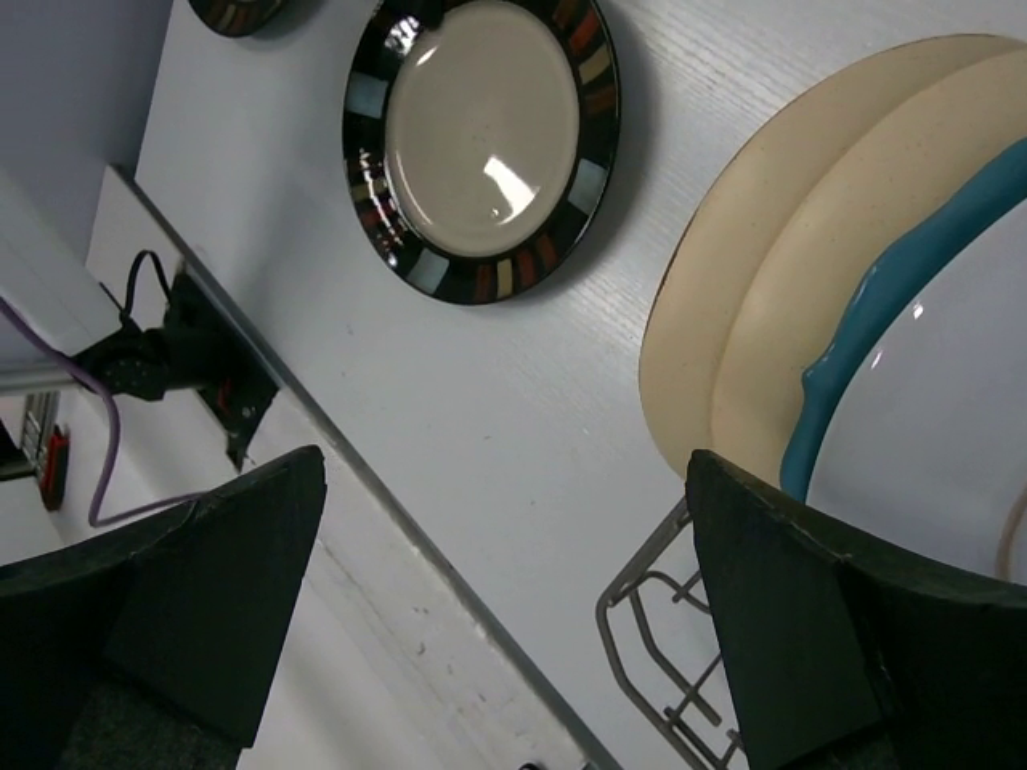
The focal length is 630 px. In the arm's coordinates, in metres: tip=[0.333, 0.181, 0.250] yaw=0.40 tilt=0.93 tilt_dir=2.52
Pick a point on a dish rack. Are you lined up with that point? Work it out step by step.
Dish rack: pixel (682, 721)
Going straight down, the gripper lands at: (675, 402)
Error right in the picture ~ -0.014 m
Error up in the picture ~ -0.166 m
Picture right, in the arm's axes = (cos(yaw), sin(yaw)) = (cos(0.40), sin(0.40)) = (0.921, 0.389)
Picture up, in the arm's axes = (-sin(yaw), cos(yaw)) = (-0.389, 0.921)
Move = error right * picture right + error up * picture up = -0.014 * (0.921, 0.389) + (-0.166) * (-0.389, 0.921) = (0.052, -0.158) m
Goal = tip + move = (0.333, 0.181) + (0.052, -0.158) = (0.385, 0.023) m
Distance to move = sqrt(0.052**2 + (-0.158)**2) = 0.166 m
Lined up (within 0.02 m)? 0.166 >= 0.02, so no
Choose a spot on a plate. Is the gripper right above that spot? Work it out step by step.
Plate: pixel (483, 119)
Going straight down, the gripper lands at: (675, 402)
Error right in the picture ~ -0.189 m
Error up in the picture ~ 0.159 m
Picture right, in the arm's axes = (cos(yaw), sin(yaw)) = (cos(0.40), sin(0.40)) = (0.921, 0.389)
Picture up, in the arm's axes = (-sin(yaw), cos(yaw)) = (-0.389, 0.921)
Move = error right * picture right + error up * picture up = -0.189 * (0.921, 0.389) + 0.159 * (-0.389, 0.921) = (-0.236, 0.073) m
Goal = tip + move = (0.333, 0.181) + (-0.236, 0.073) = (0.097, 0.254) m
Distance to move = sqrt((-0.236)**2 + 0.073**2) = 0.247 m
Lined up (within 0.02 m)? 0.247 >= 0.02, so no
